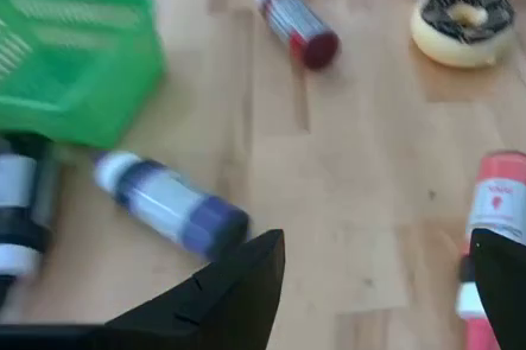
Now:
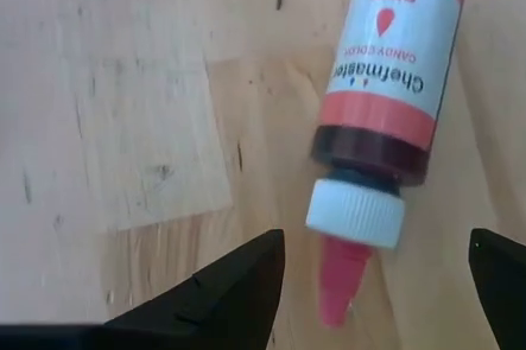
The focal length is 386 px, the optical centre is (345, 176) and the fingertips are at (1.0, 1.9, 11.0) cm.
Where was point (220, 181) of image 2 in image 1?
[401, 290]
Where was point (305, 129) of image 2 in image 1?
[450, 262]
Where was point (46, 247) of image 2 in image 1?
[304, 321]
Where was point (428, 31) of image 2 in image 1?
[520, 207]
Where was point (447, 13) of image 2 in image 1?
out of view
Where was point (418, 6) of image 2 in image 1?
[513, 195]
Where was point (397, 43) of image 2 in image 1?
[504, 212]
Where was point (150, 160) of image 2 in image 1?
[362, 276]
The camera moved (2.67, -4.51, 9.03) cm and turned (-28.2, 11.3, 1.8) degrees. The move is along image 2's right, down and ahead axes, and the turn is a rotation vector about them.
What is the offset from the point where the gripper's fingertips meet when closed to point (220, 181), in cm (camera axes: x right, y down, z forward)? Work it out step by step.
In image 1: (401, 290)
Lens distortion: small
Without the rotation = (401, 290) rotated by (28.2, -11.3, -1.8) degrees = (323, 94)
Disparity in x = 323 − 220 = 103 px
Pixels from centre = 323 − 345 = -22 px
Depth = (focal length × move right − pixels from centre × move ahead) ÷ disparity = (386 × 2.67 − (-22) × 9.03) ÷ 103 = (1030.62 − (-198.66)) ÷ 103 = 1229.28 ÷ 103 = 11.9 cm
Right of the camera = (x − centre x) × depth ÷ focal length = (220 − 345) × 11.9 ÷ 386 = -3.9 cm
Down from the camera = (y − centre y) × depth ÷ focal length = (181 − 176) × 11.9 ÷ 386 = 0.2 cm
Offset = (right, down, depth) − fingertips = (-3.9, 0.2, 11.9) − (1.0, 1.9, 11.0) = (-4.9, -1.7, 0.9) cm
Between the fingers? maybe
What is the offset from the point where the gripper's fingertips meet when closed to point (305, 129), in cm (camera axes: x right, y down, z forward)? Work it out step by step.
In image 1: (450, 262)
Lens distortion: small
Without the rotation = (450, 262) rotated by (28.2, -11.3, -1.8) degrees = (371, 66)
Disparity in x = 371 − 305 = 66 px
Pixels from centre = 371 − 345 = 26 px
Depth = (focal length × move right − pixels from centre × move ahead) ÷ disparity = (386 × 2.67 − 26 × 9.03) ÷ 66 = (1030.62 − 234.78) ÷ 66 = 795.84 ÷ 66 = 12.1 cm
Right of the camera = (x − centre x) × depth ÷ focal length = (305 − 345) × 12.1 ÷ 386 = -1.3 cm
Down from the camera = (y − centre y) × depth ÷ focal length = (129 − 176) × 12.1 ÷ 386 = -1.5 cm
Offset = (right, down, depth) − fingertips = (-1.3, -1.5, 12.1) − (1.0, 1.9, 11.0) = (-2.3, -3.4, 1.1) cm
Between the fingers? no
